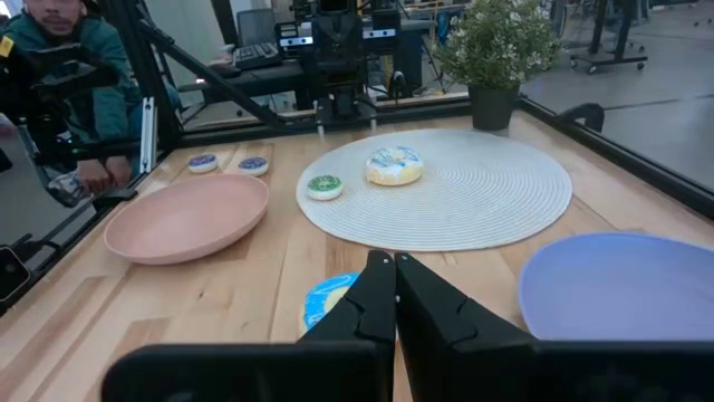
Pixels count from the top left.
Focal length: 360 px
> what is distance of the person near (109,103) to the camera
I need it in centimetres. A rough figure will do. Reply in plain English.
73 cm, roughly.
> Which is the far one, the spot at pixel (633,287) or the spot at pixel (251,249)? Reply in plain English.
The spot at pixel (251,249), it's more distant.
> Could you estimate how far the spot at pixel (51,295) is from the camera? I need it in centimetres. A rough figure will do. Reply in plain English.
Somewhere near 37 cm.
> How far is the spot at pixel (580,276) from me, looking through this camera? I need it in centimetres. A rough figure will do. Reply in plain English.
Approximately 31 cm.
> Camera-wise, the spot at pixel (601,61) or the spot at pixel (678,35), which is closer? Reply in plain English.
Should be the spot at pixel (601,61).
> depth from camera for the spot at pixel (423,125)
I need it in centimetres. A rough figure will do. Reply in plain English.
It's about 72 cm away.
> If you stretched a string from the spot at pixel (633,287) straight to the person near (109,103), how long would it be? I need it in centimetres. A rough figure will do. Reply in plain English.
Approximately 89 cm.
